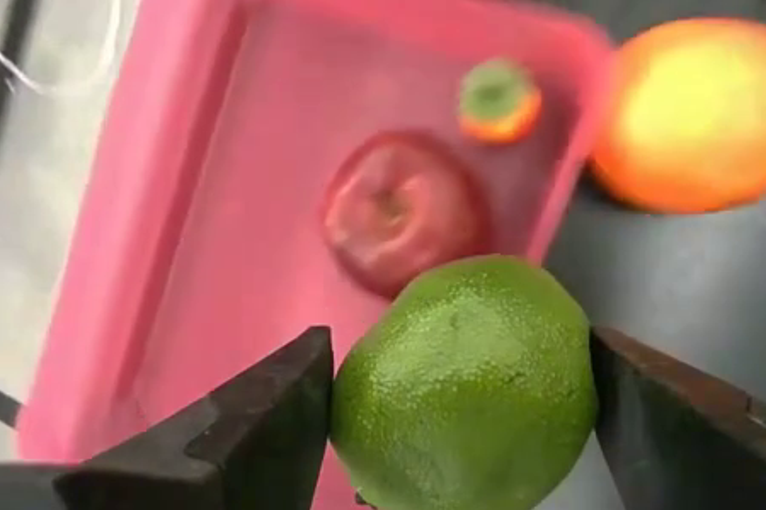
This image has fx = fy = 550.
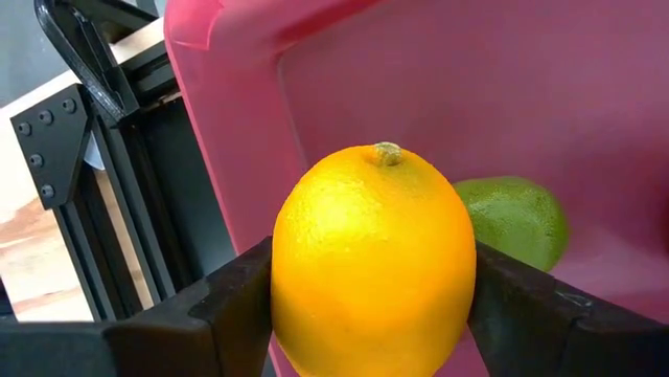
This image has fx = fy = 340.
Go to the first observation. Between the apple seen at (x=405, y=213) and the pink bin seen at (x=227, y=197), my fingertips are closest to the apple.
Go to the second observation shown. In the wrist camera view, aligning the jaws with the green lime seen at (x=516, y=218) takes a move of 2 inches to the right and 0 inches up.
